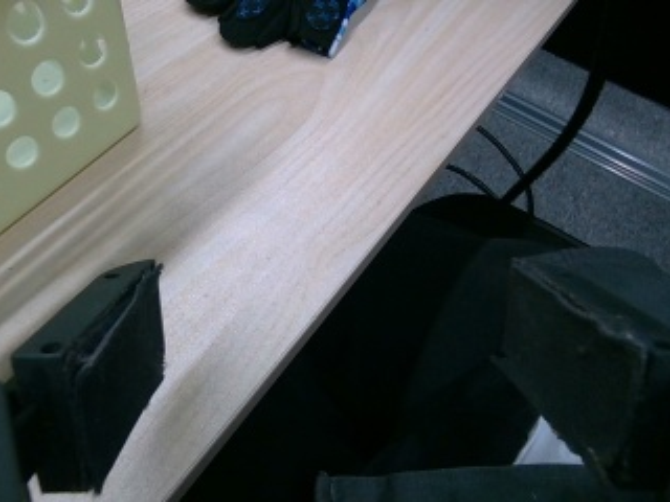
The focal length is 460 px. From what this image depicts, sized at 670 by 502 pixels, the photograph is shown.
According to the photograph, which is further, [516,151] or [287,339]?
[516,151]

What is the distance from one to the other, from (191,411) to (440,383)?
0.160 m

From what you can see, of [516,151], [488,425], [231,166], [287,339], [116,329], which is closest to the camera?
[116,329]

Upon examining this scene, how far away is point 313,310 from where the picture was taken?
13.1 cm

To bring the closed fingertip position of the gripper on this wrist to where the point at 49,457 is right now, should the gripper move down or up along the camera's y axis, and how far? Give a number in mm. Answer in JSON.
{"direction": "down", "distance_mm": 24}

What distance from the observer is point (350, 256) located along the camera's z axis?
14.3 centimetres

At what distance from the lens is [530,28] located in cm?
23.0

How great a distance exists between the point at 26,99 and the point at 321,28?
12.0 cm

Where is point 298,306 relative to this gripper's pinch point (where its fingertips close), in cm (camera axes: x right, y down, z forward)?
(-1.1, 0.8, 1.7)

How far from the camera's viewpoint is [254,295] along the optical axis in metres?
0.130

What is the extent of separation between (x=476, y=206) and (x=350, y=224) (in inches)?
10.55

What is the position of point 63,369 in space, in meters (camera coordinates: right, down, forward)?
(-0.038, 0.017, 0.061)

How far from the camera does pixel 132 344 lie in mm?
81

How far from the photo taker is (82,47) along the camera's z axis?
0.379ft

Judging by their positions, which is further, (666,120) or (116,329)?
(666,120)

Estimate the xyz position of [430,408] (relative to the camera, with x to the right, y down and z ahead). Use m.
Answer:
(0.047, 0.079, 0.231)

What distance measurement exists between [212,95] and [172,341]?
99mm

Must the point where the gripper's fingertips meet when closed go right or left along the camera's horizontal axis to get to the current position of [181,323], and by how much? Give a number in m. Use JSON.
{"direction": "left", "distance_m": 0.042}

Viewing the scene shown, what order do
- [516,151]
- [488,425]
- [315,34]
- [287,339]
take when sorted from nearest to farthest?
[287,339] → [315,34] → [488,425] → [516,151]

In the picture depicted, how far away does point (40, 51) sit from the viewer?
10.5 cm

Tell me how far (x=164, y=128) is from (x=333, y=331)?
0.142 meters

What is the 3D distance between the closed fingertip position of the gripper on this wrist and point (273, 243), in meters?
0.034

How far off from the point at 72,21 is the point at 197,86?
6.4cm

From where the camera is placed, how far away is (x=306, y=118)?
0.172 m

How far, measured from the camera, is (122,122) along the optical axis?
0.477 feet

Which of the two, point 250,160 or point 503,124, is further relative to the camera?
point 503,124

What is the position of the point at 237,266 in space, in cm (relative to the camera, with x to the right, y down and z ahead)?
(-2.9, 0.5, 13.4)
